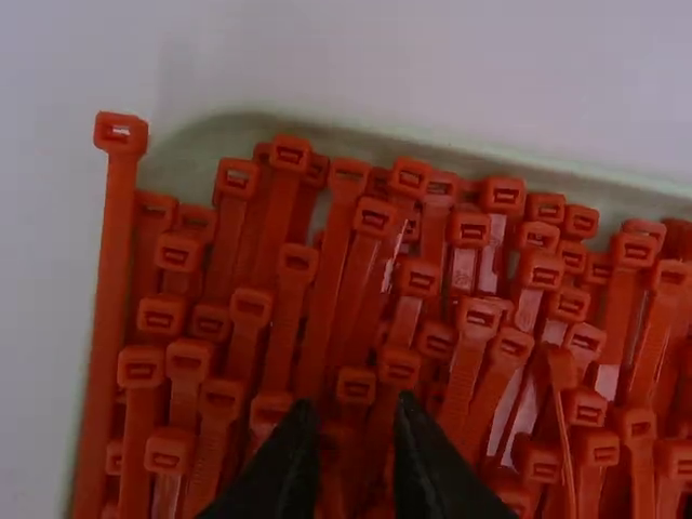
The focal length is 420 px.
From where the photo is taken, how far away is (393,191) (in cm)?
9.9

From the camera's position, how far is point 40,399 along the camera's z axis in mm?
103

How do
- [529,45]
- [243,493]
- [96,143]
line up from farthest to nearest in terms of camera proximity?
1. [529,45]
2. [96,143]
3. [243,493]

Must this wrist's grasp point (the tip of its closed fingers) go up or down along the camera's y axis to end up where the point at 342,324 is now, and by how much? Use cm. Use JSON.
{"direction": "up", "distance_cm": 2.0}

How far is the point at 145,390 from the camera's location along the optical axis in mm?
91

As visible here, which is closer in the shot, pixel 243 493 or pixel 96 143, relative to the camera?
pixel 243 493

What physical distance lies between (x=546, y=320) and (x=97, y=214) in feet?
0.37

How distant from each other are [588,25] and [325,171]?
83 millimetres

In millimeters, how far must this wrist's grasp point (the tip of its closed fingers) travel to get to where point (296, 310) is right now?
28

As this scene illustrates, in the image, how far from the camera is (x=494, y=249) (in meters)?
0.10

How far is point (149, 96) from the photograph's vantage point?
0.10m

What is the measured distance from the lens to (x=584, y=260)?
10.5 cm

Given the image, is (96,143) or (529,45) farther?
(529,45)

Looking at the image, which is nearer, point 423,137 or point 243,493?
point 243,493

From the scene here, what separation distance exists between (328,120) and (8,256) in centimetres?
8.6

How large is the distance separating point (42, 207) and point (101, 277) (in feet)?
0.10

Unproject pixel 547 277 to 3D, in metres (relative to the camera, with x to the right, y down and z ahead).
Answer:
(0.044, 0.003, 0.097)

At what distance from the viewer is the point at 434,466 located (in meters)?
0.07

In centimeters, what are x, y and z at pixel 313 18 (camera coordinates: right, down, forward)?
(-1.1, -6.3, 10.8)

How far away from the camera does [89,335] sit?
0.10 metres

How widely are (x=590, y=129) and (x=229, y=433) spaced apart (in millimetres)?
120

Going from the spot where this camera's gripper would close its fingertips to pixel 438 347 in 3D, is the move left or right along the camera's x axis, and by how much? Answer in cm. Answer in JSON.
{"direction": "right", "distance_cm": 1.9}

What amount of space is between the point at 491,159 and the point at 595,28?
0.168ft

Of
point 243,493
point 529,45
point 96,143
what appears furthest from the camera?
point 529,45

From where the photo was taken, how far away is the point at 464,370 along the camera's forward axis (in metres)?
0.10

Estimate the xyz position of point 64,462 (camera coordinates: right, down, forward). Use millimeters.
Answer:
(-67, 46, 97)

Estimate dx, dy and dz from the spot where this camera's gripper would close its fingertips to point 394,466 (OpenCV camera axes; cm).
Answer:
(0.8, 1.2, 0.1)
